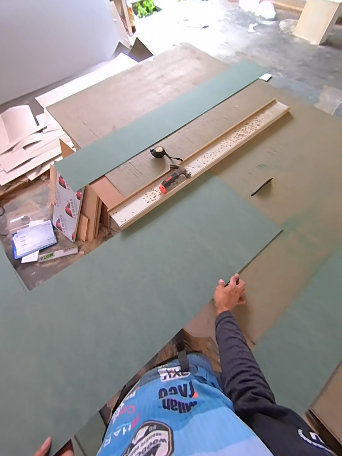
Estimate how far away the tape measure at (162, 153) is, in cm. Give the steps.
Opposite edges: (151, 155), (182, 159)
True size ≈ 15.8 cm
Size in pixels = √((182 - 151)² + (159 - 155)²) = 31 px
Focal length ≈ 180 px
Distance = focal length × true size / size in pixels = 180 × 15.8 / 31 = 91.7 cm
